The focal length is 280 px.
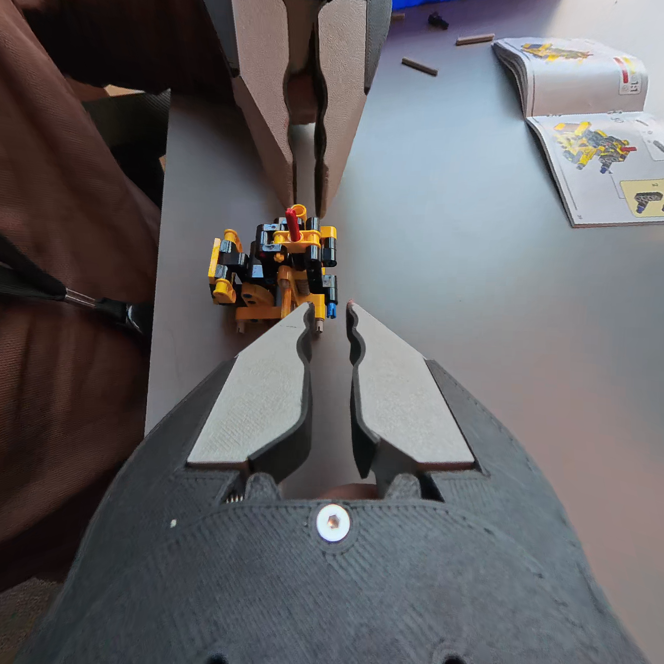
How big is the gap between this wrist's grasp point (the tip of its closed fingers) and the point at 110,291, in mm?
154

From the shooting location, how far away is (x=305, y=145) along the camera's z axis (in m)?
0.237

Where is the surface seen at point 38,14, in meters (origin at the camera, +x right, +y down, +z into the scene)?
(-0.225, -0.243, 0.214)

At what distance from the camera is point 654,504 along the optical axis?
13.5 centimetres

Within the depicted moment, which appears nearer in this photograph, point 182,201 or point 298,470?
point 298,470

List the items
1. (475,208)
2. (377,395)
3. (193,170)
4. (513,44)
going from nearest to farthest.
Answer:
(377,395)
(475,208)
(193,170)
(513,44)

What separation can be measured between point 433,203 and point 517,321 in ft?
0.344

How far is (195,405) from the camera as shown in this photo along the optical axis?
0.077 meters

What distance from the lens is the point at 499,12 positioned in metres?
0.310

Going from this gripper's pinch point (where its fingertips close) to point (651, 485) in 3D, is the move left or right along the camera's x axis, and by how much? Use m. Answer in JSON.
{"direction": "right", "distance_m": 0.159}

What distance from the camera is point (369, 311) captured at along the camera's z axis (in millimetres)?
178

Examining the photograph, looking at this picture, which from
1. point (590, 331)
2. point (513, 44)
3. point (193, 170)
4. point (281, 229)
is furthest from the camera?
point (513, 44)

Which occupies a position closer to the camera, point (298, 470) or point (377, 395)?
point (377, 395)

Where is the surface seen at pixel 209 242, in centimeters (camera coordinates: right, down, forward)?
(-8.8, -6.4, 20.1)

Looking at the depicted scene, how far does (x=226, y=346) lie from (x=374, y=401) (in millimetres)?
120

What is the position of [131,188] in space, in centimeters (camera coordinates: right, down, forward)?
(-16.1, -11.5, 22.3)

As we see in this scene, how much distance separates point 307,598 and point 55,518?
21.6cm

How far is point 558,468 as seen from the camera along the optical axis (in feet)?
0.466

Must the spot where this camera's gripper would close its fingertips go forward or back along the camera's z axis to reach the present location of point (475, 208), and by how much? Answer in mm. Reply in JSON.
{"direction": "forward", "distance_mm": 54}

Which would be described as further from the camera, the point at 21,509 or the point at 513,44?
the point at 513,44

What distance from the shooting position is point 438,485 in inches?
2.34

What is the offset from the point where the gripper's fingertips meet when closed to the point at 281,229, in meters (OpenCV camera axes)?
(-0.025, -0.037, -0.015)

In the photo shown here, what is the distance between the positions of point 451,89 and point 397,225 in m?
0.173

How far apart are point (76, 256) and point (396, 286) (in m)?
0.204

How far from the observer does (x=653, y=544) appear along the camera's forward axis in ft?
0.424

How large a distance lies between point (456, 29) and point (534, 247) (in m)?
0.286

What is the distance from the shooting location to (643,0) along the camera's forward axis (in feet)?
1.026
